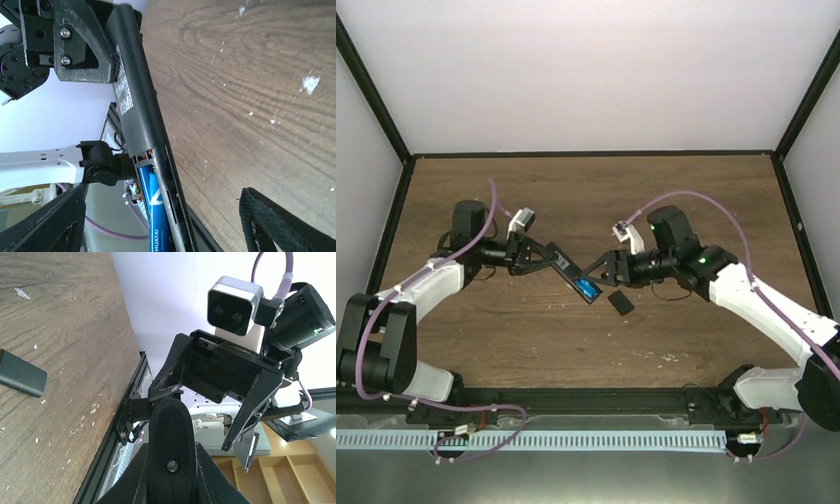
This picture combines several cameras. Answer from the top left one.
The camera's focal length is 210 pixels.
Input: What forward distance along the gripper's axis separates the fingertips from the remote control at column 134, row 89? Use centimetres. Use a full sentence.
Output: The axial distance from the jaws to the remote control at column 134, row 89 is 4.3 cm.
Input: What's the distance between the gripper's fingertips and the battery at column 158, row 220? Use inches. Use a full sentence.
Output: The distance separating the battery at column 158, row 220 from the fingertips is 0.8 in.
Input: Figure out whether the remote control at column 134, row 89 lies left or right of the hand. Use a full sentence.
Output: To center on the remote control at column 134, row 89, the arm must translate left.
